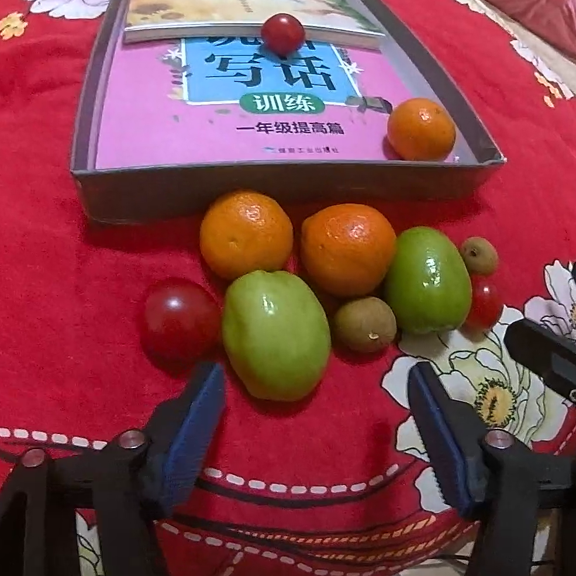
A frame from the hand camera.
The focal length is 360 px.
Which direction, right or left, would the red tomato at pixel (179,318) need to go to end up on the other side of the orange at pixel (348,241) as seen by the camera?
right

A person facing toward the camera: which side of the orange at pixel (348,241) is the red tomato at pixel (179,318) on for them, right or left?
right

